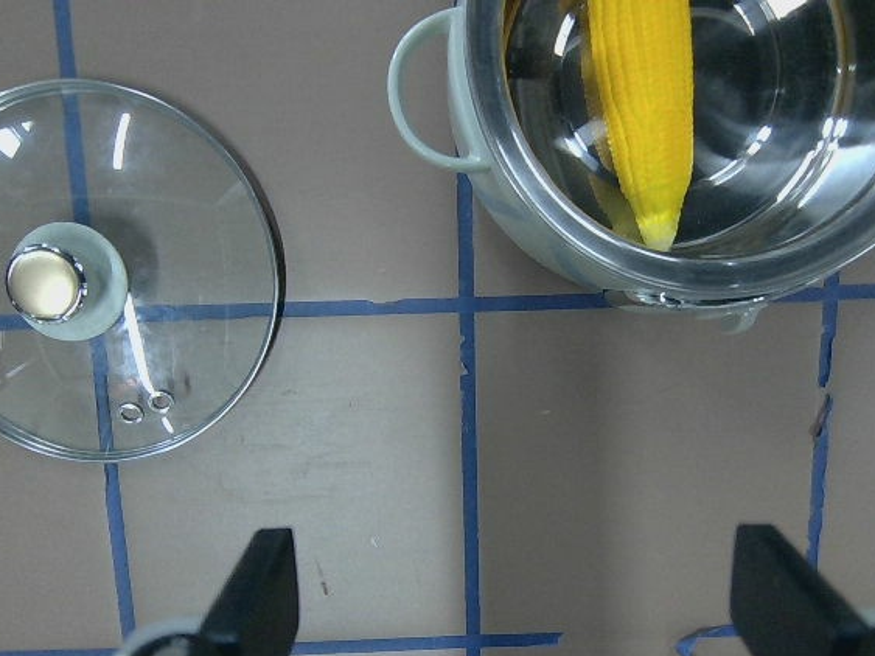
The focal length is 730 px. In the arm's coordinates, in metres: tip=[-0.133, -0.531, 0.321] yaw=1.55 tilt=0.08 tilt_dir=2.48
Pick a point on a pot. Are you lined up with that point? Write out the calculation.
Pot: at (818, 117)
Going straight down, the gripper lands at: (466, 360)
Gap right in the picture: about 0.190 m
Gap up in the picture: about 0.137 m
Picture right, in the arm's axes = (cos(yaw), sin(yaw)) = (cos(1.55), sin(1.55)) = (0.021, 1.000)
Picture up, in the arm's axes = (-sin(yaw), cos(yaw)) = (-1.000, 0.021)
Move = gap right * picture right + gap up * picture up = 0.190 * (0.021, 1.000) + 0.137 * (-1.000, 0.021) = (-0.133, 0.193) m
Goal = tip + move = (-0.133, -0.531) + (-0.133, 0.193) = (-0.266, -0.338) m
Length of the move = sqrt((-0.133)^2 + 0.193^2) = 0.234 m
Lined up (within 0.02 m)? 0.234 >= 0.02, so no
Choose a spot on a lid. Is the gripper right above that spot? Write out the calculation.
Lid: at (117, 249)
Going straight down, the gripper lands at: (466, 360)
Gap right in the picture: about -0.221 m
Gap up in the picture: about 0.076 m
Picture right, in the arm's axes = (cos(yaw), sin(yaw)) = (cos(1.55), sin(1.55)) = (0.021, 1.000)
Picture up, in the arm's axes = (-sin(yaw), cos(yaw)) = (-1.000, 0.021)
Move = gap right * picture right + gap up * picture up = -0.221 * (0.021, 1.000) + 0.076 * (-1.000, 0.021) = (-0.081, -0.219) m
Goal = tip + move = (-0.133, -0.531) + (-0.081, -0.219) = (-0.214, -0.750) m
Length of the move = sqrt((-0.081)^2 + (-0.219)^2) = 0.233 m
Lined up (within 0.02 m)? 0.233 >= 0.02, so no
